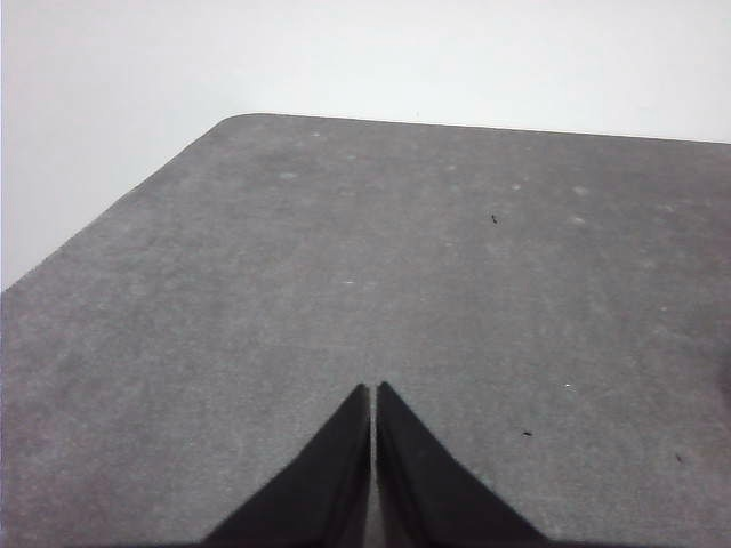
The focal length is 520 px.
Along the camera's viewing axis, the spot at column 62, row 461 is 0.241 meters out.
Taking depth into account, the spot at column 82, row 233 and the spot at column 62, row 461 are 0.231 meters apart.
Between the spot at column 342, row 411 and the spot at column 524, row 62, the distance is 0.643 meters.
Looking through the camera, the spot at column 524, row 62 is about 0.646 meters away.
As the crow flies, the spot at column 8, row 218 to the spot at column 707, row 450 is 0.932 meters.
